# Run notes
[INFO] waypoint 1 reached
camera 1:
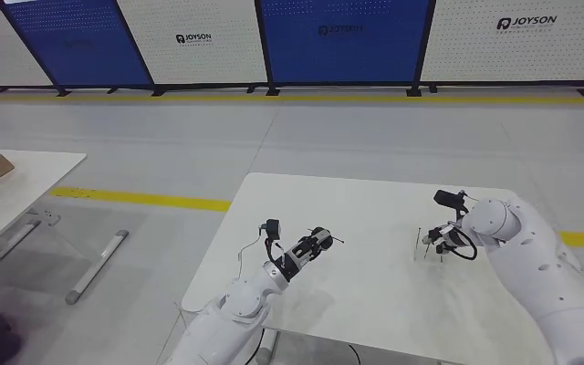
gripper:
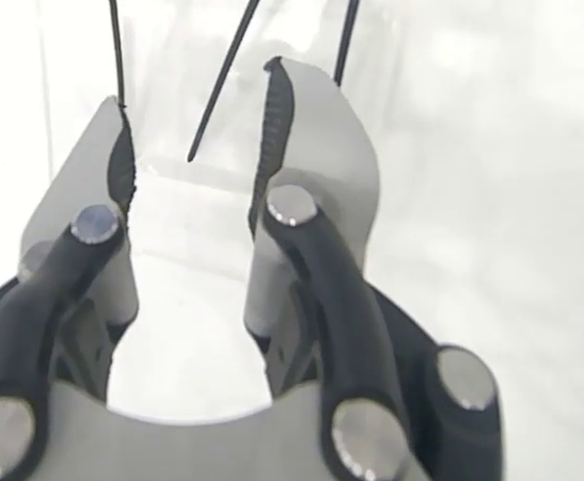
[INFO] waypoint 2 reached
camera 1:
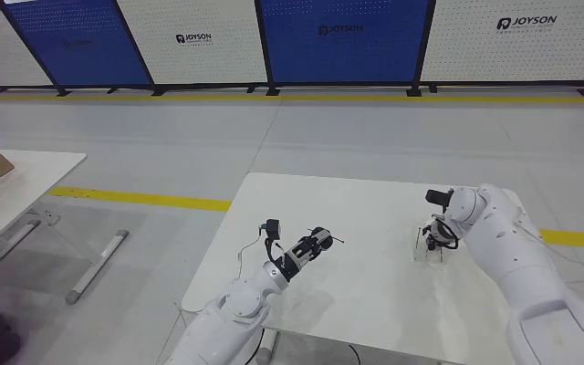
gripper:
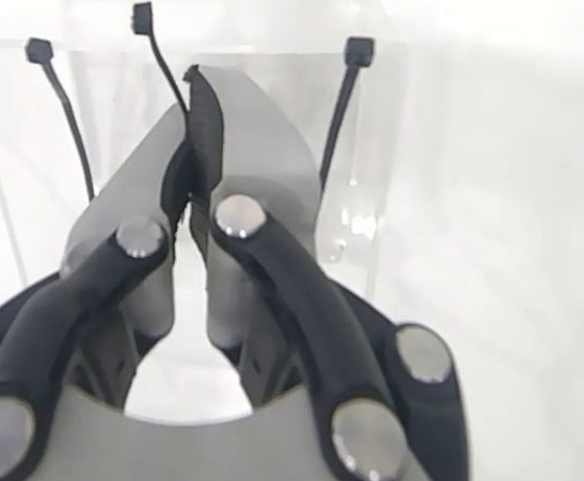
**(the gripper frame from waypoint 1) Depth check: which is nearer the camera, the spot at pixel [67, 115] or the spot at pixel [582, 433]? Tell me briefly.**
The spot at pixel [67, 115], it seems.

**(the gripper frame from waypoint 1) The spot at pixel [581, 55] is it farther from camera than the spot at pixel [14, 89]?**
nope

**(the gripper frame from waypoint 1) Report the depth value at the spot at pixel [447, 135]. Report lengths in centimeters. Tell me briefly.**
Depth: 15.2 centimetres.

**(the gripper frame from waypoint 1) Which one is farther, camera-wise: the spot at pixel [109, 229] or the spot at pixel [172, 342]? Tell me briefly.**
The spot at pixel [172, 342], I'd say.

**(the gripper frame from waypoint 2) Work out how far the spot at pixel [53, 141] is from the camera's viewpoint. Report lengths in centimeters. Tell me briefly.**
Roughly 14.7 centimetres.

